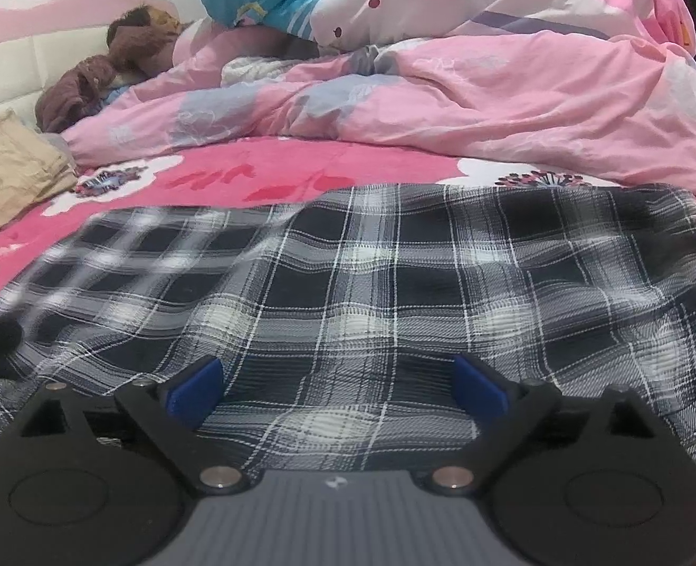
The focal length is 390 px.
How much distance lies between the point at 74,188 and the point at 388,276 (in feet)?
2.082

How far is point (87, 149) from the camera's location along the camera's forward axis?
60.4 centimetres

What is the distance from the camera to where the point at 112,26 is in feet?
3.137

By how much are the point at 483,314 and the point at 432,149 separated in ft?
1.226

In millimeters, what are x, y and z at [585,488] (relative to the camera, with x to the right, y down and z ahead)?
(40, 34, 51)

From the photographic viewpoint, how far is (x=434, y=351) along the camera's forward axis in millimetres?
155

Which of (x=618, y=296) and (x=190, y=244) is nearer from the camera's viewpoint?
(x=618, y=296)

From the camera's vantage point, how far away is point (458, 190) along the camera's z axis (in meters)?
0.241

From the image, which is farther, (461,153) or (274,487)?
(461,153)

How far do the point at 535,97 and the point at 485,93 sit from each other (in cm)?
8.0

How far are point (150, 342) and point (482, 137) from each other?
0.441 meters

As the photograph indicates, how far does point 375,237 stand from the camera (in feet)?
0.771

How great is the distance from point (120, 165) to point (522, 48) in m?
0.719

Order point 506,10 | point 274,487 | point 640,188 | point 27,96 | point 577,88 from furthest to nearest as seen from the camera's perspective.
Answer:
1. point 27,96
2. point 506,10
3. point 577,88
4. point 640,188
5. point 274,487

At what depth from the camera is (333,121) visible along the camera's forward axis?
1.916 feet

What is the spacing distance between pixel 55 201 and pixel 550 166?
2.362ft

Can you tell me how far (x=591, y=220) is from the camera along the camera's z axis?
0.621 ft

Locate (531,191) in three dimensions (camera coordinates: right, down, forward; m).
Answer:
(0.109, -0.053, 0.213)

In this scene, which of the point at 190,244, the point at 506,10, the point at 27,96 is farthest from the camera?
the point at 27,96

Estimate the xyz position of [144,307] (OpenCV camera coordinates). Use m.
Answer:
(-0.114, 0.014, 0.201)

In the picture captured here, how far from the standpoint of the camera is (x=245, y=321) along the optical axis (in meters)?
0.184

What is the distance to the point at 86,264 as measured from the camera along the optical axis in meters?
0.251
